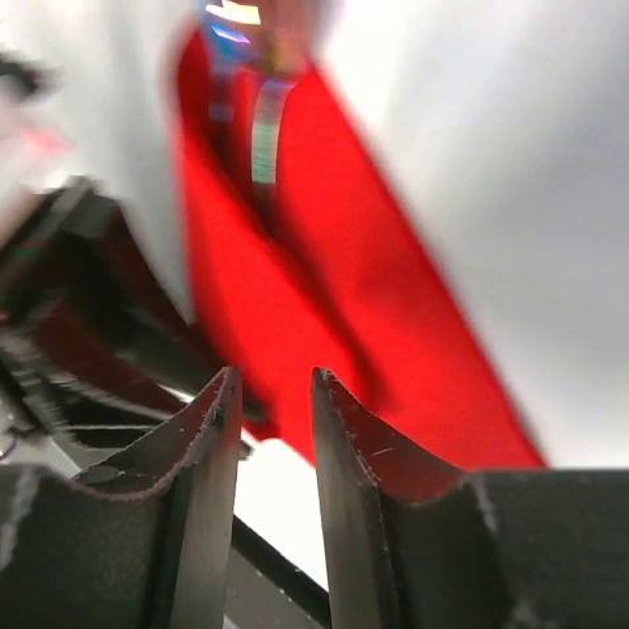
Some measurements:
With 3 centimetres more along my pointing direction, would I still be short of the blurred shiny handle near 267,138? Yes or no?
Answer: Yes
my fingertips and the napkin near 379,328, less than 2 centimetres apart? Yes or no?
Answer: No
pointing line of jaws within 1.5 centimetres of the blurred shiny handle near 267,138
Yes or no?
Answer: No
